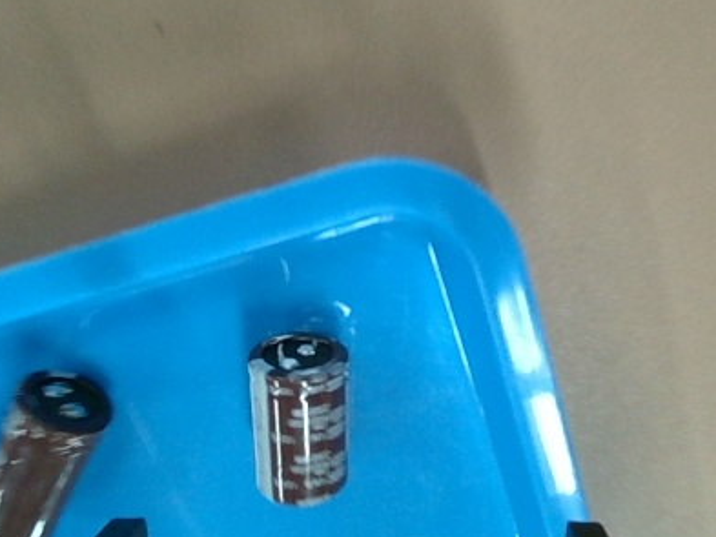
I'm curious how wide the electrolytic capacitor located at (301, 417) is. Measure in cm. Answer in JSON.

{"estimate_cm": 2.8}

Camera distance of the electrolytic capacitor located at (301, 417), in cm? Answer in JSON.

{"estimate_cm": 21.2}

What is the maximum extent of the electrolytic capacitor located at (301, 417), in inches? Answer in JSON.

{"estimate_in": 2.1}

